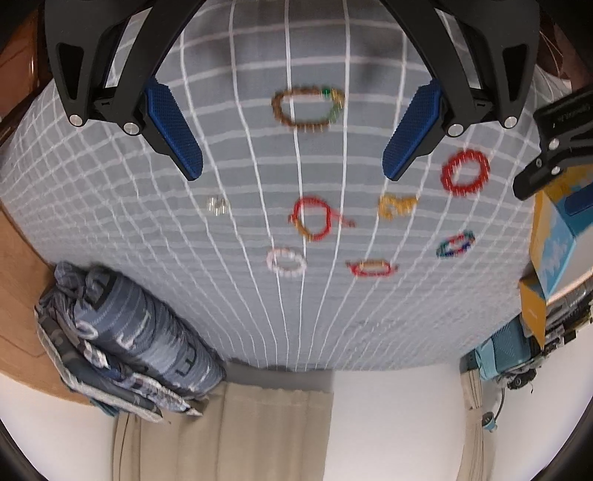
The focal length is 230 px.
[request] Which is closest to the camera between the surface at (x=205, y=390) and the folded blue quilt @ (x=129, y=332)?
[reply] the folded blue quilt @ (x=129, y=332)
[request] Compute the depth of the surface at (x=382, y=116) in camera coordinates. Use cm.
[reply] 18.4 cm
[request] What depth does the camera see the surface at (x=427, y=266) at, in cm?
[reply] 37.2 cm
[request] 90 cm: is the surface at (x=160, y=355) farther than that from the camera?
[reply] nope
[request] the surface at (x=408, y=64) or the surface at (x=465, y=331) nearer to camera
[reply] the surface at (x=408, y=64)
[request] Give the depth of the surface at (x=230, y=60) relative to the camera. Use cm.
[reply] 15.0 cm
